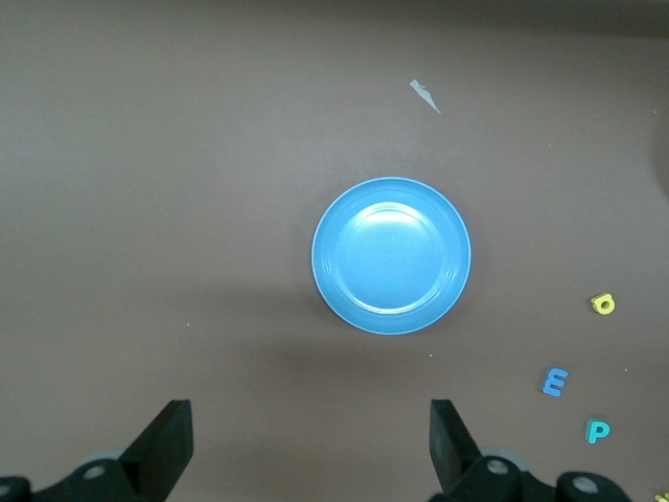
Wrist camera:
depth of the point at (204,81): 513 mm
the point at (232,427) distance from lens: 551 mm
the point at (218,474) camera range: 557 mm
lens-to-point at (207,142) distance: 520 mm
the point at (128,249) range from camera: 532 mm
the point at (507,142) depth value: 516 mm
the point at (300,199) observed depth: 525 mm
